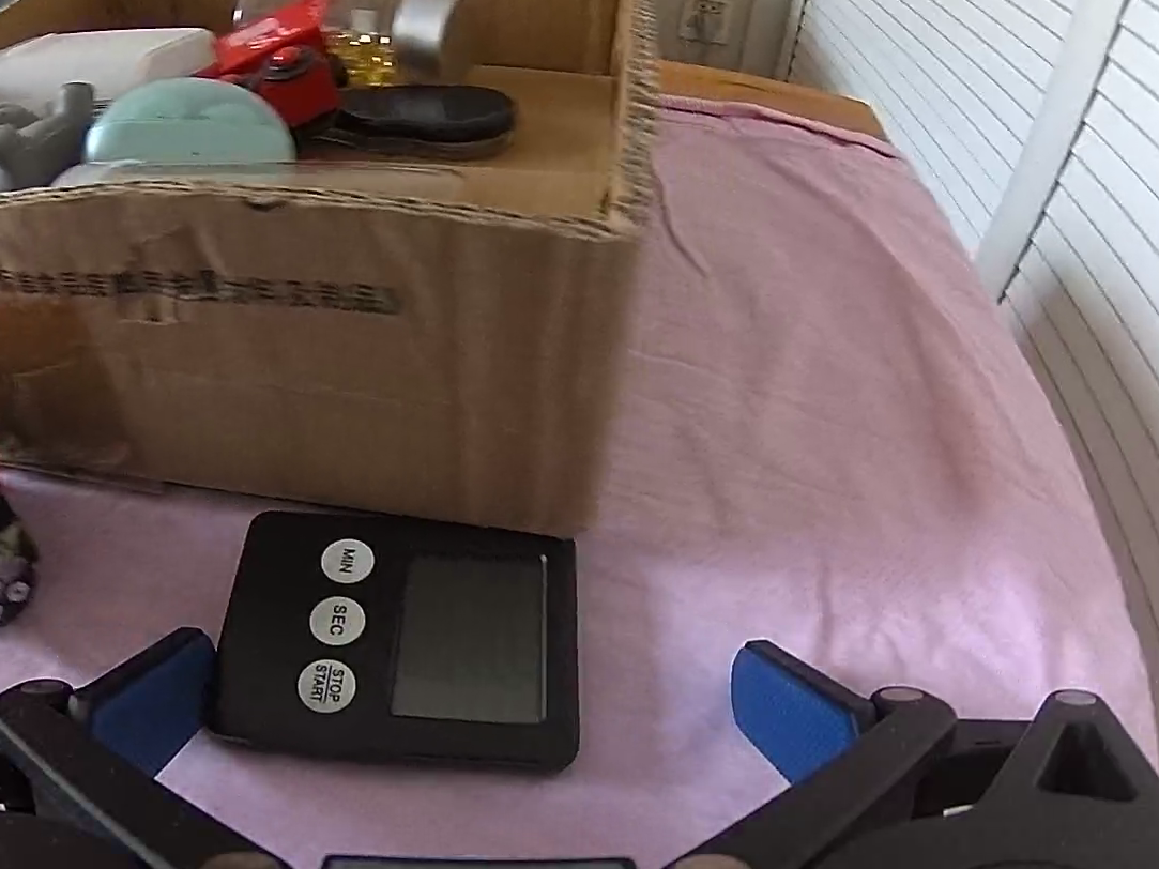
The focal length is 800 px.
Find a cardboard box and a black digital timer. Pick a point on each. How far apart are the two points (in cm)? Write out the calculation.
Cardboard box: at (353, 345), depth ≈ 13.0 cm
Black digital timer: at (377, 639), depth ≈ 14.5 cm
Offset in the image plane ≈ 5.2 cm
Depth offset = 14.5 - 13.0 = 1.5 cm
Distance = √(offset in the image plane² + depth offset²) = √(5.2² + 1.5²) = 5.4 cm
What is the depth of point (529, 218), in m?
0.111
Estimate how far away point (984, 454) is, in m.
0.185
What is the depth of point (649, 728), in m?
0.144
